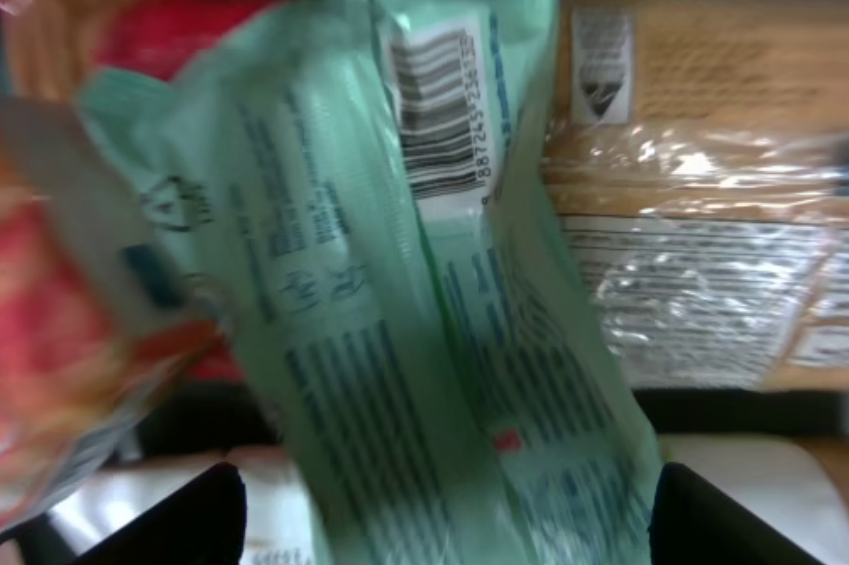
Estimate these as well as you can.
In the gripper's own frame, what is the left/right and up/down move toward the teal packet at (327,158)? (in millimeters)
Move the gripper 17 millimeters left and 55 millimeters up.
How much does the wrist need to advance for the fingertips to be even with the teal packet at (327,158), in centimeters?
The teal packet at (327,158) is 1.6 centimeters ahead.
